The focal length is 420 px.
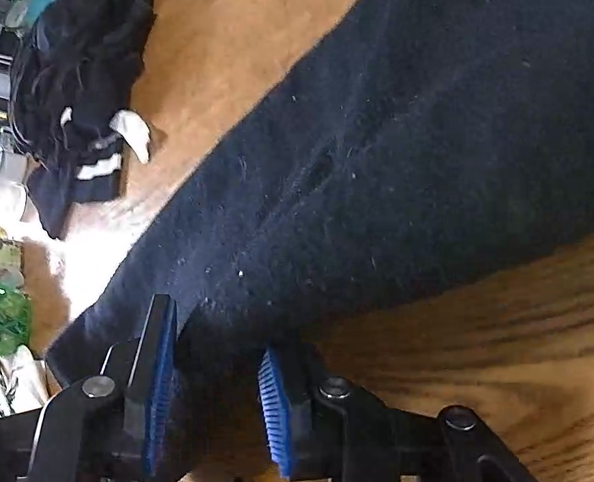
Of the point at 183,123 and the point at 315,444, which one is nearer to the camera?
the point at 315,444

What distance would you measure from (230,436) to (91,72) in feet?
1.201

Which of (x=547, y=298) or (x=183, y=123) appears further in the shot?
(x=183, y=123)

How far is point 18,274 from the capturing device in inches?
22.57

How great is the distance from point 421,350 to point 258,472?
13.7 centimetres

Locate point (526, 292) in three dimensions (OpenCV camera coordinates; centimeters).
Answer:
(10.6, 2.5, 17.0)

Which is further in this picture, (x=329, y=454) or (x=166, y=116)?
(x=166, y=116)

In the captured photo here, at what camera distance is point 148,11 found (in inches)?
15.82

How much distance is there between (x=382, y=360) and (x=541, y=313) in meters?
0.084

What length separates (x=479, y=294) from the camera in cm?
18.5

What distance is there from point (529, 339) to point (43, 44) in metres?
0.501

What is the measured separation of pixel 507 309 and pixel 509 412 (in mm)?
47

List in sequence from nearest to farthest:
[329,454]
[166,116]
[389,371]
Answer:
1. [329,454]
2. [389,371]
3. [166,116]

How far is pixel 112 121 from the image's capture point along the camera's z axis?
39.6cm

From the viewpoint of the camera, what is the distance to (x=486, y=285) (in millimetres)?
183

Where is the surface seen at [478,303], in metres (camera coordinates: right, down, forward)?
(0.086, 0.030, 0.184)

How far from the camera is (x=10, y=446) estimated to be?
5.7 centimetres

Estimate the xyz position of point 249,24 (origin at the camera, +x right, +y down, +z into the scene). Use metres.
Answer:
(-0.032, -0.169, 0.299)

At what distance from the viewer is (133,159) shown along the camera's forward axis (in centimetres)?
38.4

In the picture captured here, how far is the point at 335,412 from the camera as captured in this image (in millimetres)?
81

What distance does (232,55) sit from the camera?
0.307 meters

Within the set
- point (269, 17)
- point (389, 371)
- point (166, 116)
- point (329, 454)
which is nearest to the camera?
point (329, 454)

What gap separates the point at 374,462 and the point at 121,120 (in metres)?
0.412
